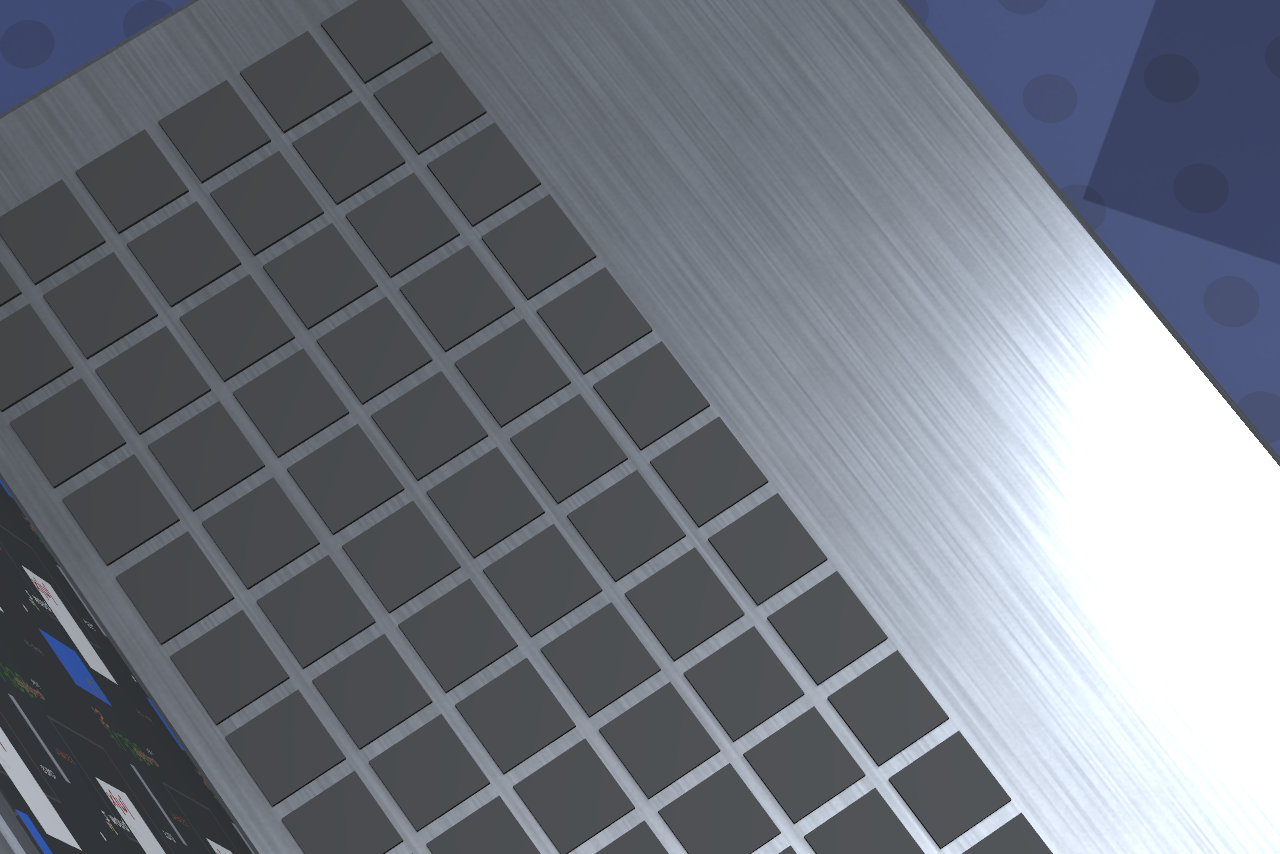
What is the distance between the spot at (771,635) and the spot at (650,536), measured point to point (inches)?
~1.2 inches

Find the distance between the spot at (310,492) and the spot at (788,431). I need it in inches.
~3.6 inches

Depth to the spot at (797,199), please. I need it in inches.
~28.9 inches

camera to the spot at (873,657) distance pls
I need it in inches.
~27.5 inches

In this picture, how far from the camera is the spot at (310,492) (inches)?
~28.0 inches

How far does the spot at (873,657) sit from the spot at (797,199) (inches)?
~3.7 inches

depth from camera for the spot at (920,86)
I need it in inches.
~29.3 inches

